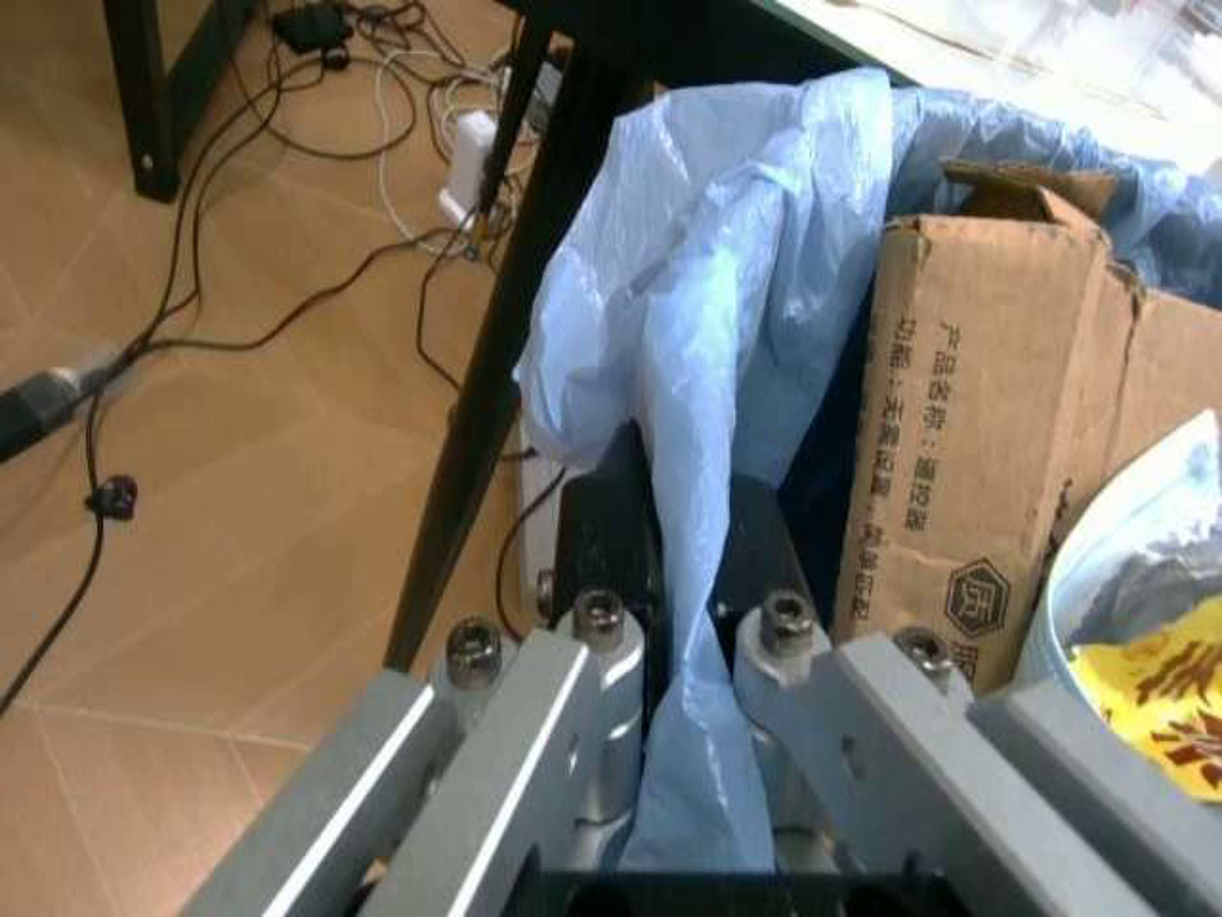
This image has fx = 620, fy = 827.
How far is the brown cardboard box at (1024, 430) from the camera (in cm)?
12.7
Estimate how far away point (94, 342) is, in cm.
87.9
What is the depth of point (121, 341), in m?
0.894
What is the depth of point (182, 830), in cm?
66.8
